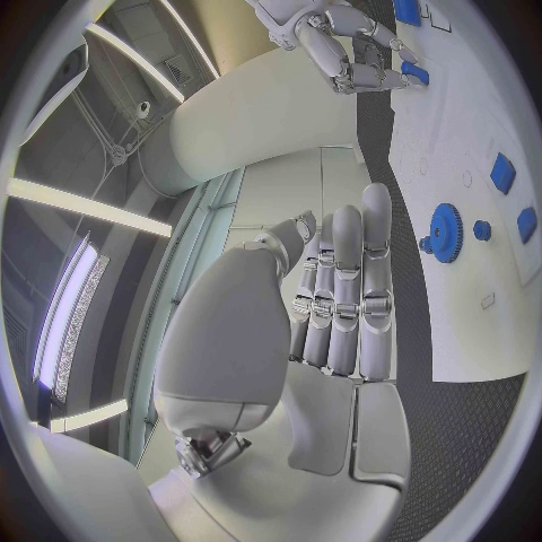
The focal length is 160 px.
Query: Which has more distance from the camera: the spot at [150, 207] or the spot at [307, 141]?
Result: the spot at [150, 207]
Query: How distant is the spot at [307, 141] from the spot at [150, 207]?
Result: approx. 1.77 m
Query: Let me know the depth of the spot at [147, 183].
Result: approx. 1.31 m
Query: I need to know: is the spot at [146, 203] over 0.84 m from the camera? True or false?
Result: true
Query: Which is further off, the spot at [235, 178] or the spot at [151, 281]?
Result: the spot at [235, 178]
